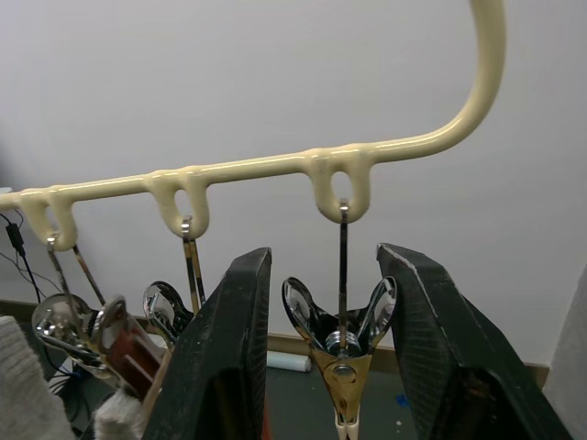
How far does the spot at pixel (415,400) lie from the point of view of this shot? around 7.5 cm
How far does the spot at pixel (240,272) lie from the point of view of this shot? around 8.1 cm
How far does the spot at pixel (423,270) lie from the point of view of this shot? around 7.9 cm
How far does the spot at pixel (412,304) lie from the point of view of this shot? around 7.8 cm
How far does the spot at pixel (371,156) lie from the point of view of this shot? around 10.2 cm
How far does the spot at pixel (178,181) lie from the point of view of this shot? around 11.2 cm
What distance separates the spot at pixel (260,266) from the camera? around 8.5 cm
